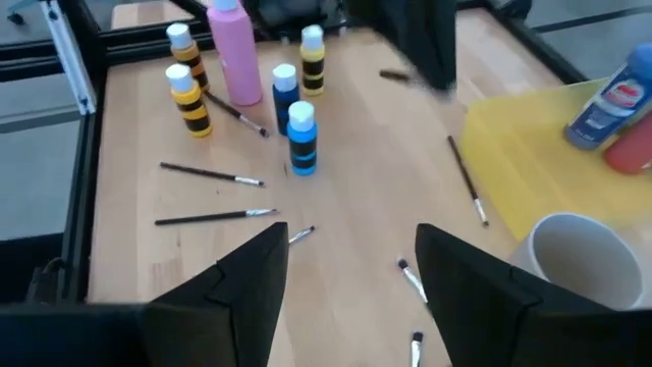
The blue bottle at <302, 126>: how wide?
I'd estimate 31 millimeters.
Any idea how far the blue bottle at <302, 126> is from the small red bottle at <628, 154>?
419 millimeters or so.
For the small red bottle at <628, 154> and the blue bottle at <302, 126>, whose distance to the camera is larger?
That would be the small red bottle.
